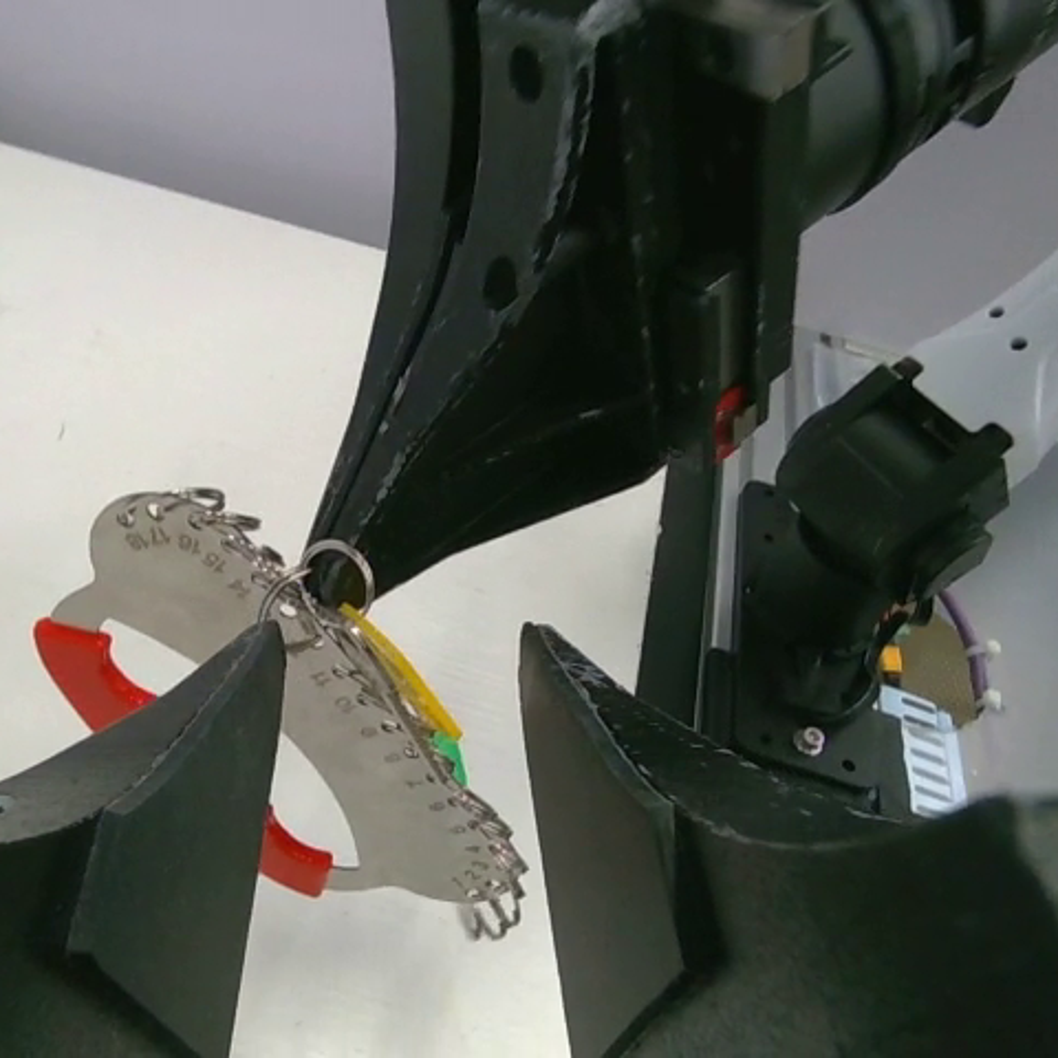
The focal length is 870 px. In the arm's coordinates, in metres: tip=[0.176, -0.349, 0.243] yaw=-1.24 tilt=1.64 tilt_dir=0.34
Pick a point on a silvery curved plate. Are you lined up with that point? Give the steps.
Silvery curved plate: at (362, 730)
Spot straight below the gripper: (325, 1012)
Gap right in the image: about -0.002 m
Gap up in the image: about 0.016 m
Image right, in the arm's axes = (cos(yaw), sin(yaw)) = (cos(-1.24), sin(-1.24)) = (0.325, -0.946)
Image up, in the arm's axes = (-sin(yaw), cos(yaw)) = (0.946, 0.325)
Move = gap right * image right + gap up * image up = -0.002 * (0.325, -0.946) + 0.016 * (0.946, 0.325) = (0.014, 0.007) m
Target = tip + move = (0.176, -0.349) + (0.014, 0.007) = (0.190, -0.342) m
Length of the move = sqrt(0.014^2 + 0.007^2) = 0.016 m
Lined up (within 0.02 m)? 0.016 < 0.02, so yes
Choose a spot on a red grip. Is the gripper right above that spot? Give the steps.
Red grip: at (84, 673)
Spot straight below the gripper: (325, 1012)
Gap right in the image: about -0.076 m
Gap up in the image: about 0.042 m
Image right, in the arm's axes = (cos(yaw), sin(yaw)) = (cos(-1.24), sin(-1.24)) = (0.325, -0.946)
Image up, in the arm's axes = (-sin(yaw), cos(yaw)) = (0.946, 0.325)
Move = gap right * image right + gap up * image up = -0.076 * (0.325, -0.946) + 0.042 * (0.946, 0.325) = (0.015, 0.086) m
Target = tip + move = (0.176, -0.349) + (0.015, 0.086) = (0.191, -0.263) m
Length of the move = sqrt(0.015^2 + 0.086^2) = 0.087 m
Lined up (within 0.02 m)? 0.087 >= 0.02, so no
